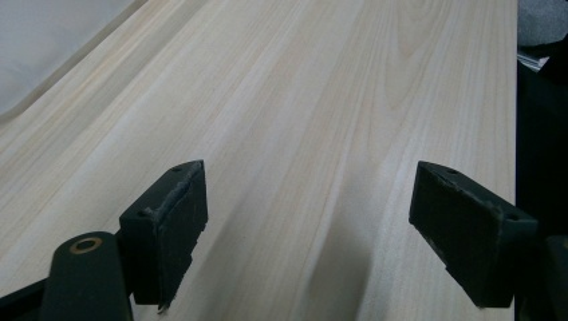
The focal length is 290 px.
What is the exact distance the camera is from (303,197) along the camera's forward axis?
129 mm

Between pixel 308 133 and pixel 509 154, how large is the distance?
0.352 feet

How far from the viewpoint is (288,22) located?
0.588ft

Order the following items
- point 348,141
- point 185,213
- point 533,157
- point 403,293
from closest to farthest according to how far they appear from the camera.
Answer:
point 185,213
point 403,293
point 348,141
point 533,157

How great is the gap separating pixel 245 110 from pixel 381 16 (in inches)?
4.64

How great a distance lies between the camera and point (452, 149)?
5.89 inches

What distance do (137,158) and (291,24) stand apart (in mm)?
119

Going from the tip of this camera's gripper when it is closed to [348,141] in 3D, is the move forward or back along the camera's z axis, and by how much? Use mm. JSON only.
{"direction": "forward", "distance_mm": 32}

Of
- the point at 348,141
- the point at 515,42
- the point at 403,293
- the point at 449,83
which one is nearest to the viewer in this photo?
the point at 403,293

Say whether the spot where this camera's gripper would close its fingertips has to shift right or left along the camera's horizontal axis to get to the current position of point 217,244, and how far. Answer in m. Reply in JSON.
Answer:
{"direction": "left", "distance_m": 0.036}

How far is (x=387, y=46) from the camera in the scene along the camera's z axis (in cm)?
17.9

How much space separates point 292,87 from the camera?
156 mm

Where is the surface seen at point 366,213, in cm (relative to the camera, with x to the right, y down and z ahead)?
(3.6, 2.3, 12.9)

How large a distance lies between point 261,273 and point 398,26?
17.4 centimetres

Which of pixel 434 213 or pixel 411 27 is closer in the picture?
pixel 434 213

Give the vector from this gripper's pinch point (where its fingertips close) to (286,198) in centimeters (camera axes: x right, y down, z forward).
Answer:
(-0.9, 0.9, 1.5)

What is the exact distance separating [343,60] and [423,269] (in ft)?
0.385

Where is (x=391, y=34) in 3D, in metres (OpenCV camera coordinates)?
(0.069, -0.081, 0.185)

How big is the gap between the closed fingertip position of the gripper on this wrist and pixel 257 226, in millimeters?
30

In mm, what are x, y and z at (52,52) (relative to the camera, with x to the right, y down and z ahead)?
(-106, -50, 132)

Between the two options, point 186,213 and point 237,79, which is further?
point 237,79

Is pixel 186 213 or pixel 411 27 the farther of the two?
pixel 411 27

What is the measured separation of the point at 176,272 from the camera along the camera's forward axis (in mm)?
73

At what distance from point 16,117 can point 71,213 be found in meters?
0.057

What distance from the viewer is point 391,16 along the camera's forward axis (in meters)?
0.193

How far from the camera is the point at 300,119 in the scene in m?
0.148

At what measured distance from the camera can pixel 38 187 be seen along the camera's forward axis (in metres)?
0.119
